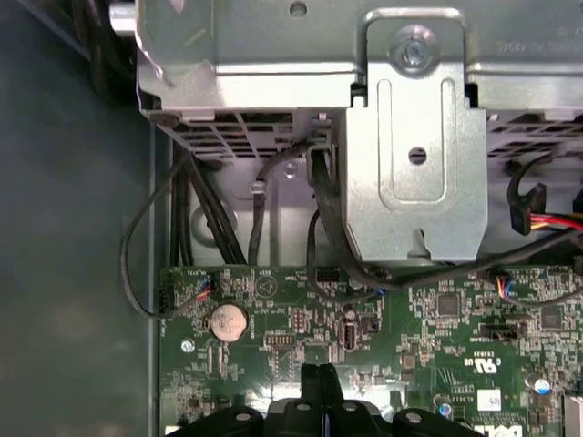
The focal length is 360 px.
[INFO] sensor-to-motherboard at pixel column 437, row 329 distance: 201 mm
[INFO] measured depth of pixel column 2, row 293: 97 mm
[INFO] distance from the motherboard at pixel column 437, row 329 to pixel column 418, row 239: 104 mm
[INFO] direct distance pixel column 119, row 38–pixel column 191, row 240: 126 mm
[INFO] pixel column 520, row 114 depth estimate: 130 mm
[INFO] nearer the camera, pixel column 372, row 82 or pixel column 191, row 240: Pixel column 372, row 82
[INFO] pixel column 520, row 114 to pixel column 357, row 22 dist: 68 mm
[INFO] measured depth of pixel column 119, row 38: 118 mm
